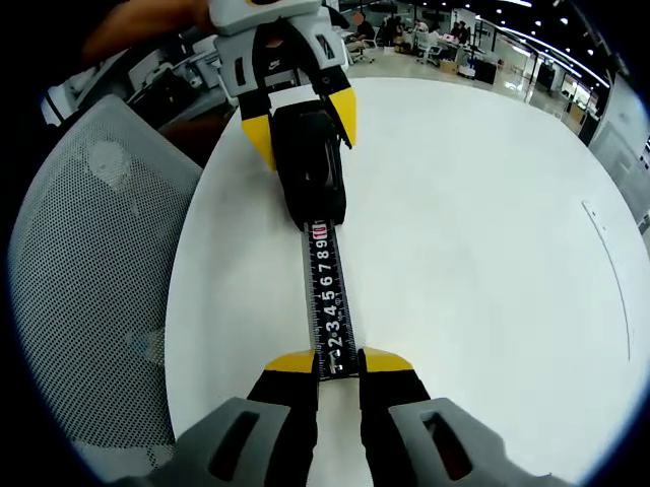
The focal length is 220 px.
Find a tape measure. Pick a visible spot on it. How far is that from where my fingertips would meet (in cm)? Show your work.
Where the fingertips would meet: at (340, 349), depth ≈ 12.5 cm
Tape measure: at (332, 335), depth ≈ 12.2 cm
Ahead = object depth - fingertip depth = 12.2 - 12.5 = -0.3 cm
Right of the fingertips ≈ -0.5 cm
Down from the fingertips ≈ -1.1 cm
Distance = √(ahead² + right² + down²) = √((-0.3)² + (-0.5)² + (-1.1)²) = 1.2 cm
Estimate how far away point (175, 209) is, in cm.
21.7
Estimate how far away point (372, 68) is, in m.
2.396
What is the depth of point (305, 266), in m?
0.160
